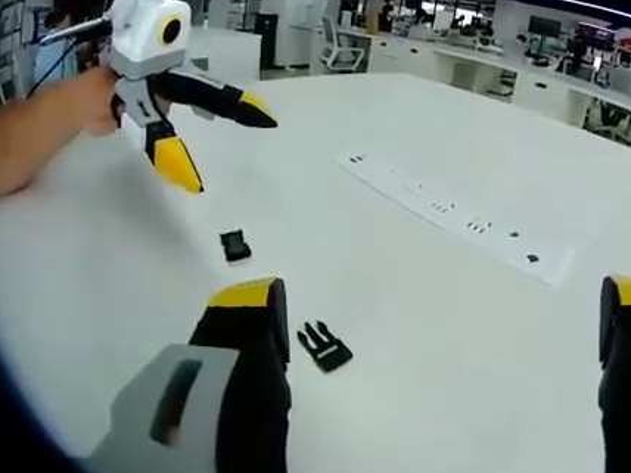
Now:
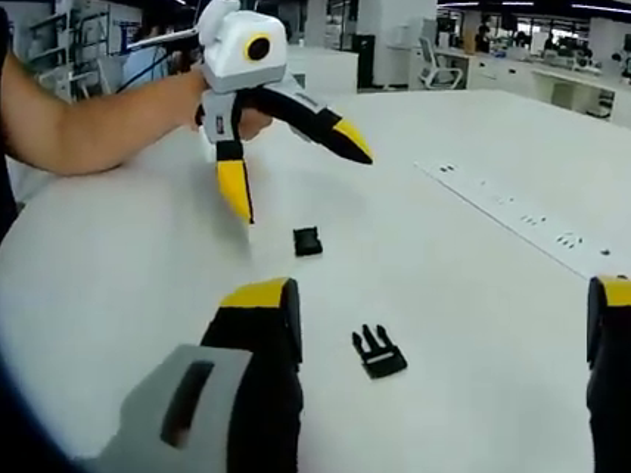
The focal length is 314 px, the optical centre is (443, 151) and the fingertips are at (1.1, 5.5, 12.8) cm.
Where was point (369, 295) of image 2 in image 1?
[307, 293]
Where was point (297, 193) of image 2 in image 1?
[216, 194]
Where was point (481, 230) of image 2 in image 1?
[396, 220]
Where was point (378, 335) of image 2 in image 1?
[320, 331]
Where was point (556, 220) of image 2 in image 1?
[465, 206]
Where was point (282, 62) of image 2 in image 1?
[185, 45]
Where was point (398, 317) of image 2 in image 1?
[339, 311]
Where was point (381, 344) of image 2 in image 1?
[325, 339]
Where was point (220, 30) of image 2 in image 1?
[134, 15]
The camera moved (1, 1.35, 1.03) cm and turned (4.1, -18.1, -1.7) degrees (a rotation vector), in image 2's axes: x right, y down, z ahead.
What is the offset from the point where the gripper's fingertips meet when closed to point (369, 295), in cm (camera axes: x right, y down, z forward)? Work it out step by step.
Same point in image 1: (307, 293)
Lens distortion: too large to triangulate
Depth ~ 17.4 cm
Right of the camera ~ -4.6 cm
Down from the camera ~ 8.8 cm
From the fingertips = (right, down, depth) - fingertips = (-4.6, 8.8, 17.4) - (1.1, 5.5, 12.8) = (-5.7, 3.3, 4.6) cm
Is that point where the fingertips would close? no
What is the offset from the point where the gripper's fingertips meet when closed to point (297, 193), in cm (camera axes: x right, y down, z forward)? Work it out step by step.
Same point in image 1: (216, 194)
Lens distortion: too large to triangulate
Depth ~ 27.7 cm
Right of the camera ~ -14.1 cm
Down from the camera ~ 4.0 cm
From the fingertips = (right, down, depth) - fingertips = (-14.1, 4.0, 27.7) - (1.1, 5.5, 12.8) = (-15.2, -1.5, 14.9) cm
Is that point where the fingertips would close? no
